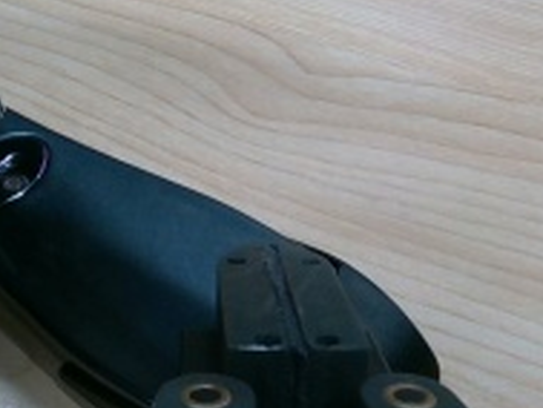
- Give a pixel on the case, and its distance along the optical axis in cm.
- column 110, row 242, 12.7 centimetres
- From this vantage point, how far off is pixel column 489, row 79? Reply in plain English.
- Close to 18.8 centimetres.
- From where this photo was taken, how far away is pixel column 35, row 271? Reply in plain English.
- About 13.0 centimetres from the camera.
